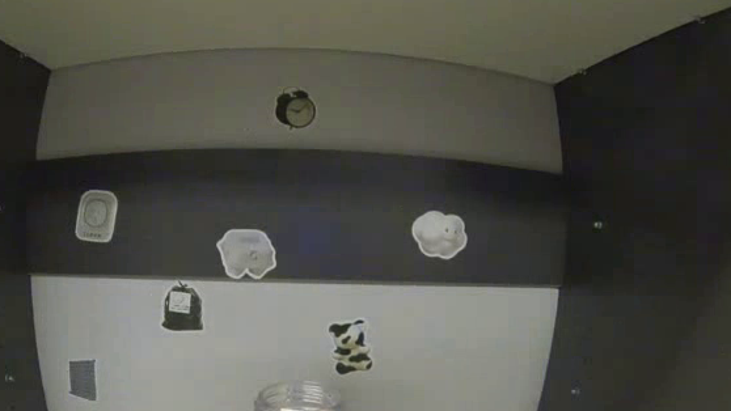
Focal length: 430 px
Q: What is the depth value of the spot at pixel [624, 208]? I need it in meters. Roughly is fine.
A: 0.28 m
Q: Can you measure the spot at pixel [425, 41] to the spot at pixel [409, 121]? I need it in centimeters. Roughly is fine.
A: 8 cm
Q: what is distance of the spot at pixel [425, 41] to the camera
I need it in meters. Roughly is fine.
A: 0.32 m
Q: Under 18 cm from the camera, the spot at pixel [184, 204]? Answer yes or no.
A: No
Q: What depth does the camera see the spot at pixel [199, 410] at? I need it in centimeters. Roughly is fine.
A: 29 cm
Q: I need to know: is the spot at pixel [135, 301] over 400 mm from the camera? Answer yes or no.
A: No
